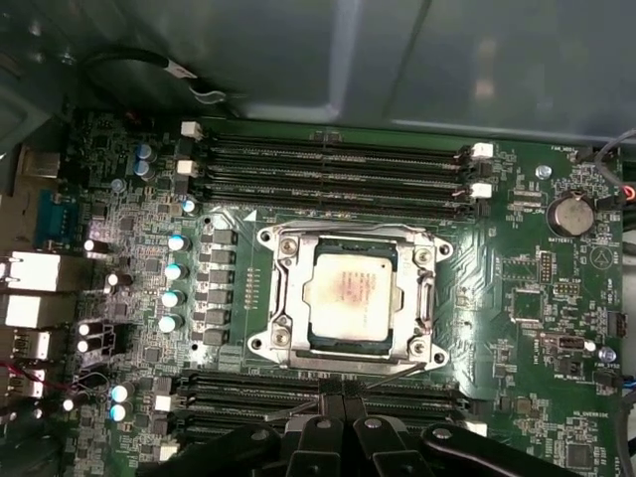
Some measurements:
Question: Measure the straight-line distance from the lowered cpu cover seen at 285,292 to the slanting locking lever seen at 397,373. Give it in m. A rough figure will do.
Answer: 0.07

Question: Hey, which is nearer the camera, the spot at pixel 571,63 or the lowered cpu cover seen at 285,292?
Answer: spot at pixel 571,63

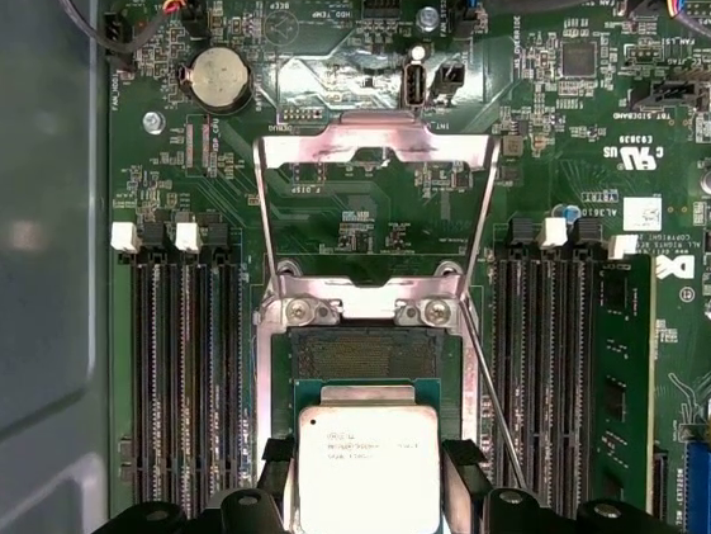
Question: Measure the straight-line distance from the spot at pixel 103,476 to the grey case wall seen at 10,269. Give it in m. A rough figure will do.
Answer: 0.09

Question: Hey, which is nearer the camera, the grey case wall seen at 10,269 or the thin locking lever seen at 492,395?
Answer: grey case wall

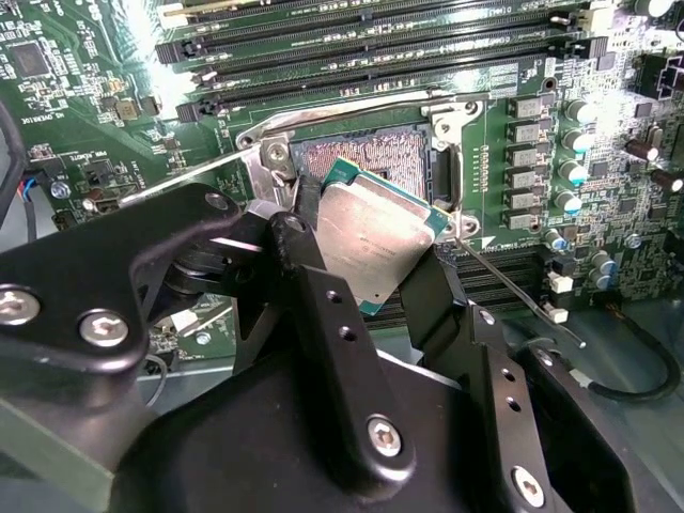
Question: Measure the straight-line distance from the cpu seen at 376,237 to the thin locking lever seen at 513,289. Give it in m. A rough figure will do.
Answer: 0.11

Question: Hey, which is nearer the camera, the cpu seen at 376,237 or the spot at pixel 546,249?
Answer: cpu seen at 376,237

